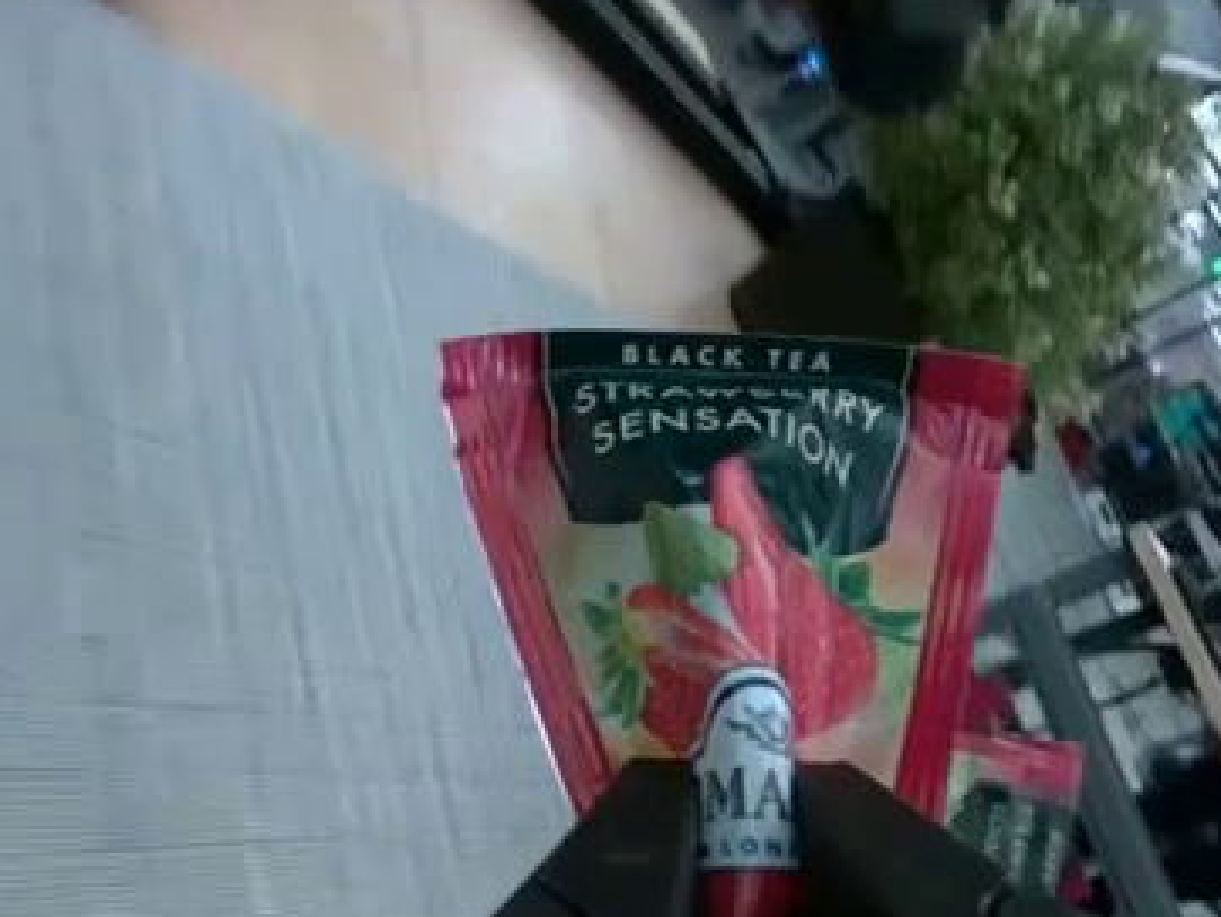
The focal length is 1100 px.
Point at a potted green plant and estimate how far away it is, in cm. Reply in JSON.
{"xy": [996, 252], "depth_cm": 44.3}
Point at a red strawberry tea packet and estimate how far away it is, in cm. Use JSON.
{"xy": [732, 488], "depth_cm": 11.2}
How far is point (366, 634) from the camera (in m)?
0.23
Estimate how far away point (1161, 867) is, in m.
2.18
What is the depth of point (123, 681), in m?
0.18
